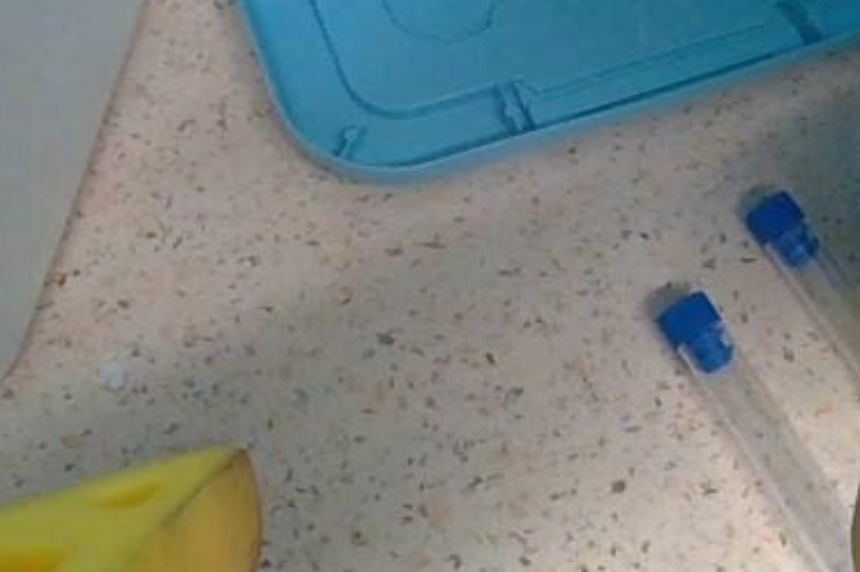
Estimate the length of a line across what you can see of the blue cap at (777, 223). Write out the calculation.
True span ≈ 2.2 cm
Edges: (761, 201), (806, 262)
Span in pixels = √((806 − 761)² + (262 − 201)²) = 76 px
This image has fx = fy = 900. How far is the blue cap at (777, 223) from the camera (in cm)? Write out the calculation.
Depth = focal length × true span ÷ span in pixels = 900 × 2.2 ÷ 76 = 26.1 cm
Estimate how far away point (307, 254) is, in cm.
25.8
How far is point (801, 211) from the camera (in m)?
0.268
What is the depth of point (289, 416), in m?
0.237
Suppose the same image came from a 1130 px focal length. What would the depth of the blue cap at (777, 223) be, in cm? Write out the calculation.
Depth = focal length × true span ÷ span in pixels = 1130 × 2.2 ÷ 76 = 32.7 cm
